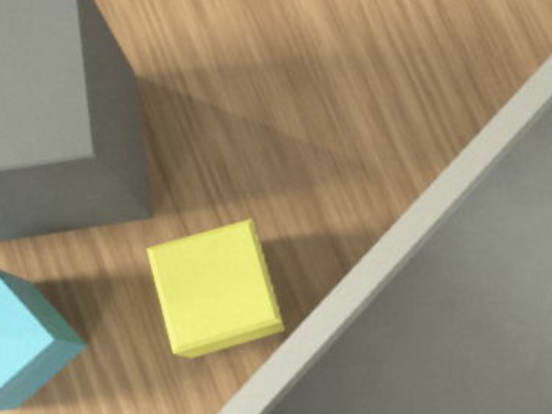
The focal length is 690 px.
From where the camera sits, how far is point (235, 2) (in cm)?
18.9

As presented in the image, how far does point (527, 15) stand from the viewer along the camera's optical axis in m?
0.18

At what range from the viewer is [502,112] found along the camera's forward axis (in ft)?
0.39

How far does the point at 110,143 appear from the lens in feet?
0.47

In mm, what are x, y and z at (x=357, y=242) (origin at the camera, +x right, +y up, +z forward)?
(20, -9, 170)

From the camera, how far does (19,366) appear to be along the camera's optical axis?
0.477ft

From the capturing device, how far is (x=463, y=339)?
16.0 centimetres

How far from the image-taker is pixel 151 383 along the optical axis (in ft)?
0.54

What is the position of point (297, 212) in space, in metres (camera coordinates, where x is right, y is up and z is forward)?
(0.005, -0.001, 0.173)

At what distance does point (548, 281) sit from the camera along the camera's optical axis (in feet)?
0.53
